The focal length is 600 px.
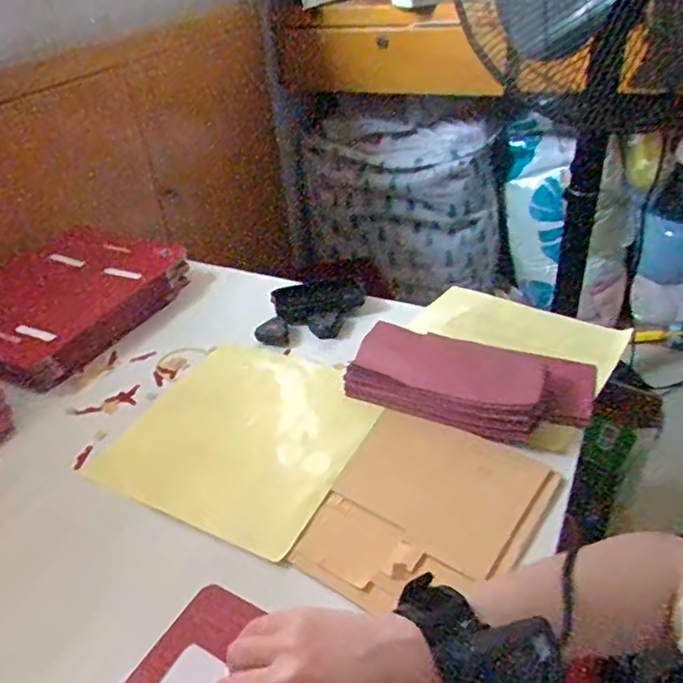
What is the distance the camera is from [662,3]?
2.649 feet

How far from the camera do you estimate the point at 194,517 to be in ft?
1.629

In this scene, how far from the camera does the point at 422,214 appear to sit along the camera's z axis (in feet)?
4.806

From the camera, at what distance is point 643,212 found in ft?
4.720

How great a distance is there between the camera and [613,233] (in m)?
1.450

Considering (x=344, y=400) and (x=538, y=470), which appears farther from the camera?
(x=344, y=400)

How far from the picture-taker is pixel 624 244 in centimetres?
146.6

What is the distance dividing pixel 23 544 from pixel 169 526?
0.376ft

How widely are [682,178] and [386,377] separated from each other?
1132mm

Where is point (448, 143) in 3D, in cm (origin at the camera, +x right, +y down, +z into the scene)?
(24.5, -45.3, 138.2)

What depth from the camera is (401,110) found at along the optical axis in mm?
1367

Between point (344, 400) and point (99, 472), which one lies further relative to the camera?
point (344, 400)

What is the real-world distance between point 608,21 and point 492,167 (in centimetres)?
61.3

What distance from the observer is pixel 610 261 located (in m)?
1.506

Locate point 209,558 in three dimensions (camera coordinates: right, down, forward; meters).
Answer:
(-0.102, 0.168, 0.466)

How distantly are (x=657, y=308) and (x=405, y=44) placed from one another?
0.919 meters

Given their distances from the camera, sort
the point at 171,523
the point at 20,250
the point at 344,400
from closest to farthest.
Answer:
1. the point at 171,523
2. the point at 344,400
3. the point at 20,250

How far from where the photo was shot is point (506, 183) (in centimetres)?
148.8

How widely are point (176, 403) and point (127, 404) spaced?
0.157 feet

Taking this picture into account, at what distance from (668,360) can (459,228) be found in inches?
23.36

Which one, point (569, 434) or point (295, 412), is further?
point (295, 412)

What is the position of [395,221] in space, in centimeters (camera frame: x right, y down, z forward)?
(13.4, -29.5, 148.3)

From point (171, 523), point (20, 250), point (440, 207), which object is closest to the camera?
point (171, 523)
